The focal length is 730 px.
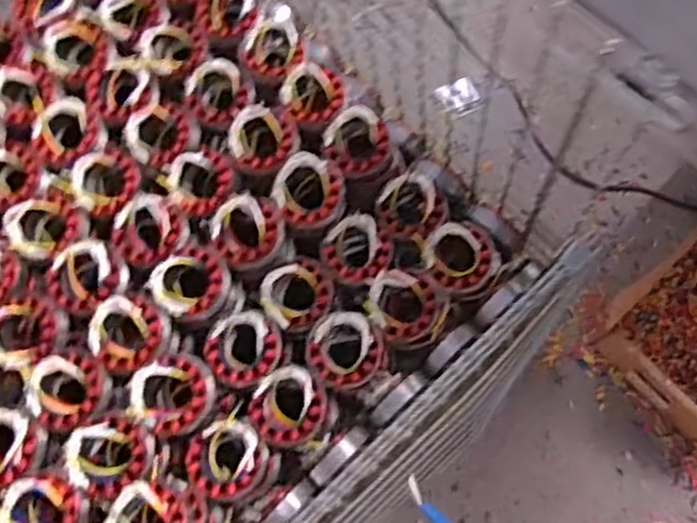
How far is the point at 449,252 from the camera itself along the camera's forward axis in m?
0.911

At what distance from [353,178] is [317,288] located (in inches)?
5.57

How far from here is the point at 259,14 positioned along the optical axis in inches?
37.59

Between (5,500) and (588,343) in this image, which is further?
(588,343)

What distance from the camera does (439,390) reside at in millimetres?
789

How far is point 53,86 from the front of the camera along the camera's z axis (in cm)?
94.5

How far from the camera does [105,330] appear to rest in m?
0.866

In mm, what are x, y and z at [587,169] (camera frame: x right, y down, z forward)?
(441, -171, 1306)

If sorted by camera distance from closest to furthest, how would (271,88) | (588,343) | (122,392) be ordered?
(122,392)
(271,88)
(588,343)

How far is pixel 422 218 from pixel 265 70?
290mm

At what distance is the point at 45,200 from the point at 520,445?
31.44 inches

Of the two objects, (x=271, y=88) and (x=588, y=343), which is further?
(x=588, y=343)

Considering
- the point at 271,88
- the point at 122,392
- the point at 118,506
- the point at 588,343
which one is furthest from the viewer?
the point at 588,343

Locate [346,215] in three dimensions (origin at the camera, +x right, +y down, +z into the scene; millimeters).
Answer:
(-1, -60, 916)

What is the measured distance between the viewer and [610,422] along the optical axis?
1.199 m

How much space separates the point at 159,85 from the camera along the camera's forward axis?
3.119ft

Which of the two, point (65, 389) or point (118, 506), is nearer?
point (118, 506)

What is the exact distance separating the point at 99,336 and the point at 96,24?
42.2 cm

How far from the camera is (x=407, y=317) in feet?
3.051

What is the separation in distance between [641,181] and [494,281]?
1.776 ft

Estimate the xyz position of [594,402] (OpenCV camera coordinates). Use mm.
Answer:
(409, 231, 1210)

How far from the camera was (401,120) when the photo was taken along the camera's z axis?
101.3 cm

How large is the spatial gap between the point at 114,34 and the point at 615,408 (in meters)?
0.960
